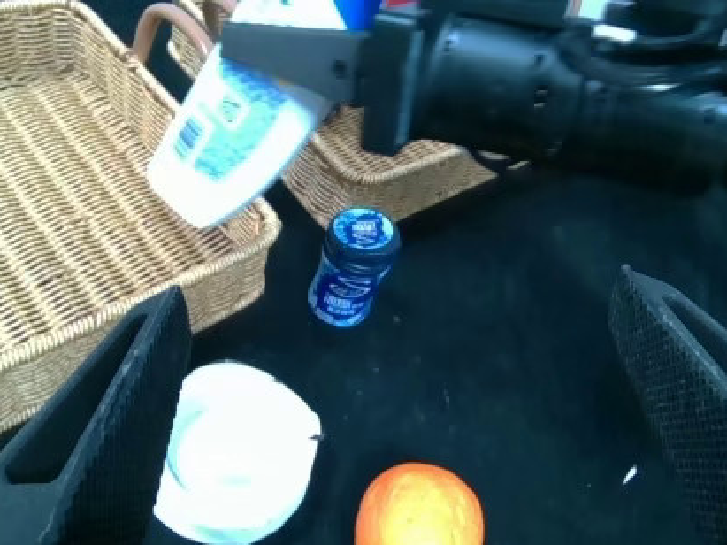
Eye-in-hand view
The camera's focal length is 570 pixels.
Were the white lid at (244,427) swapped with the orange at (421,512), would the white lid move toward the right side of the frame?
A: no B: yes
B: yes
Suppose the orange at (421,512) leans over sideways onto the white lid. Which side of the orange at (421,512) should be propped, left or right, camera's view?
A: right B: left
B: left
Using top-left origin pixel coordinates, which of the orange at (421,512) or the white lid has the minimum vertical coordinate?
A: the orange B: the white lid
B: the white lid
